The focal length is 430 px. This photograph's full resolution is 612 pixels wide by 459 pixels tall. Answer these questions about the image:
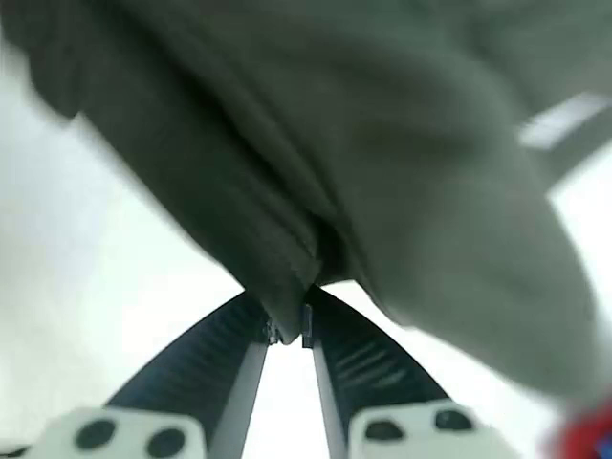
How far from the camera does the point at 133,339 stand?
5.87 inches

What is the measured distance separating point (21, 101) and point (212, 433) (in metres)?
0.102

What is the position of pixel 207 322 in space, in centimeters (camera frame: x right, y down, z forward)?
(-2.7, 2.4, 11.0)

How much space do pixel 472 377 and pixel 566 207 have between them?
6.9 cm

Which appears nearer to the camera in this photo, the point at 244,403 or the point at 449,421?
the point at 449,421

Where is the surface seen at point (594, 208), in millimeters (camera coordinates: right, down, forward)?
(85, -6, 132)

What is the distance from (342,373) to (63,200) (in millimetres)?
97

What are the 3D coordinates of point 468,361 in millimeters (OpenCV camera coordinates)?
(55, 48, 156)

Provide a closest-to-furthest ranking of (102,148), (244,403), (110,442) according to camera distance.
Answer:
(110,442), (244,403), (102,148)

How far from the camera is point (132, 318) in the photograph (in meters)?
0.146

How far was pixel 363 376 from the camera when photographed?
92mm

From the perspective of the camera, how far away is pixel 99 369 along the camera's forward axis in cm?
15.3

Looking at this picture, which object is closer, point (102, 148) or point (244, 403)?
point (244, 403)

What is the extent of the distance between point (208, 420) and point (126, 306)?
3.10 inches

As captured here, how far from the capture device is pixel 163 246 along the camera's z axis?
0.444ft

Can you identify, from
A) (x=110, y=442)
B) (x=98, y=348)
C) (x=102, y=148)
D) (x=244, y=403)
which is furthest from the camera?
(x=98, y=348)

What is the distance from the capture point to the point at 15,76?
0.371 feet

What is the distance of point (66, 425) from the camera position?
7.2 cm

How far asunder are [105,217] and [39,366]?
65 millimetres

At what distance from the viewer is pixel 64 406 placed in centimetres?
15.9

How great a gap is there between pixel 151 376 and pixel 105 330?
6.9 centimetres

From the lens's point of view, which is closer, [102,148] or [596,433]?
[102,148]

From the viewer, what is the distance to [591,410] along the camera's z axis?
0.164 m
